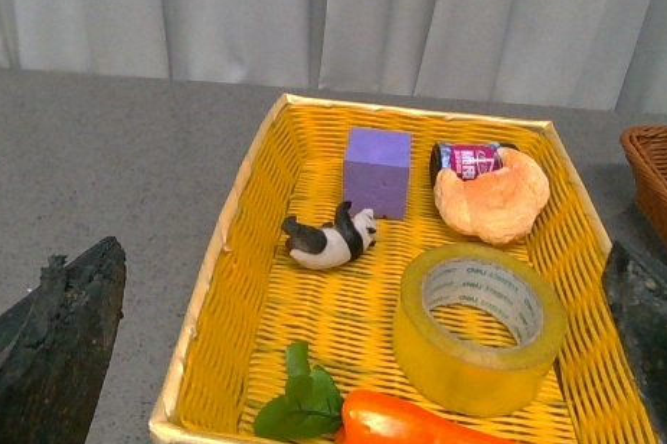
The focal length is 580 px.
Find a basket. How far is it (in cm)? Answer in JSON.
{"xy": [254, 303], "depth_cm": 41.6}
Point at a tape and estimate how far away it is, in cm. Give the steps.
Position in the image: (471, 378)
Opposite edges: (395, 313), (560, 346)
Size in pixels = √((560 - 395)² + (346 - 313)²) = 168 px
True size ≈ 10.2 cm
Depth = focal length · true size / size in pixels = 580 · 10.2 / 168 = 35.2 cm
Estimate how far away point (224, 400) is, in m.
0.338
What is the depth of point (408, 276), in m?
0.399
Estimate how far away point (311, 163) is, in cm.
59.9
